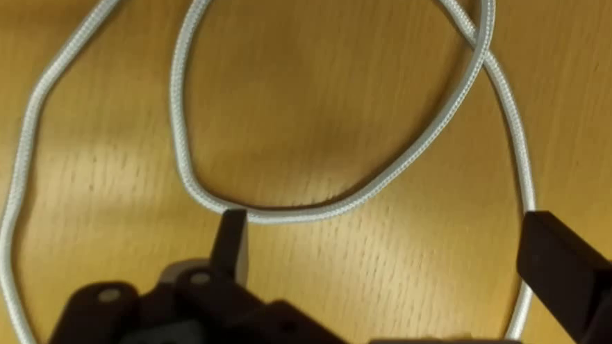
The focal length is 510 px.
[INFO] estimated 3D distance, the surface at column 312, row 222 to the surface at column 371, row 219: 3 cm
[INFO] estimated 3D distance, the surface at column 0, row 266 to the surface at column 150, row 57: 11 cm
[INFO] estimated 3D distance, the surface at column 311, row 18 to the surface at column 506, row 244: 16 cm
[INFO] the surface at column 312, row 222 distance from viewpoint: 25 cm
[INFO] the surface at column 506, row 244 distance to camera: 27 cm
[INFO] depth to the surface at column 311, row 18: 24 cm
